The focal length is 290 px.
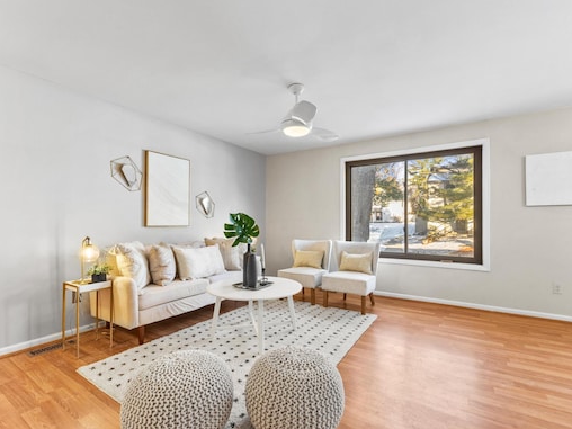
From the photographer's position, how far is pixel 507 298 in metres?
3.60

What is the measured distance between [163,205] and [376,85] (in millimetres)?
2891

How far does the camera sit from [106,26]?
6.62ft

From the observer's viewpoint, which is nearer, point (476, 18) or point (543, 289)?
point (476, 18)

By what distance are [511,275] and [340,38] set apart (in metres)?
3.45

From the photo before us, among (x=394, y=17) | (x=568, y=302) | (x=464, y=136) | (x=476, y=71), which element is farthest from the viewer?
(x=464, y=136)

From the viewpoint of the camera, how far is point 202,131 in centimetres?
427

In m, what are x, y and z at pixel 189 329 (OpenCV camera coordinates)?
(-1.01, 1.21, 3.04)

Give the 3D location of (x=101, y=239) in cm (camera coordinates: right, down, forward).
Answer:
(-200, 27, 317)

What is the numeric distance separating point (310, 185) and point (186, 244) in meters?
2.39

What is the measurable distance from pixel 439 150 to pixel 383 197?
102 cm

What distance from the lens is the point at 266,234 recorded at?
564 centimetres

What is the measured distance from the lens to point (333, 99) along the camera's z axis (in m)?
3.16

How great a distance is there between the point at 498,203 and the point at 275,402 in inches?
147

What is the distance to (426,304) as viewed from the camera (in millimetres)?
3980

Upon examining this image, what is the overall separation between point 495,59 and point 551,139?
1.77 m

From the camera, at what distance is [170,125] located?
3.94 meters

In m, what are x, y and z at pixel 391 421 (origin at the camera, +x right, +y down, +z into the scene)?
(0.60, 1.18, 1.63)

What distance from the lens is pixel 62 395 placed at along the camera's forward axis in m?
1.87

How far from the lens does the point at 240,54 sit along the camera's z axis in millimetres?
2330

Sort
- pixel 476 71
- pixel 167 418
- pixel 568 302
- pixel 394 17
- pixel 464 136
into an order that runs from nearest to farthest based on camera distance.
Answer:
pixel 167 418
pixel 394 17
pixel 476 71
pixel 568 302
pixel 464 136

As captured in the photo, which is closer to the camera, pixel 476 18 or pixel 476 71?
pixel 476 18

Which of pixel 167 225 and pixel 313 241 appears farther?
pixel 313 241
